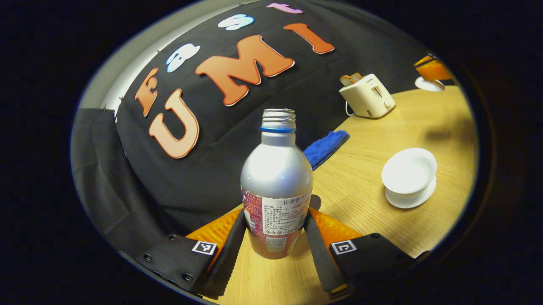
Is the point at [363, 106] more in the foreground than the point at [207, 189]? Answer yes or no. yes
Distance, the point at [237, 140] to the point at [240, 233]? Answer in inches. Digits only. 17.6
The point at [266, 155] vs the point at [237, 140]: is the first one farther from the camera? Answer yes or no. no
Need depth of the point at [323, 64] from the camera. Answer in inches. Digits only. 18.1
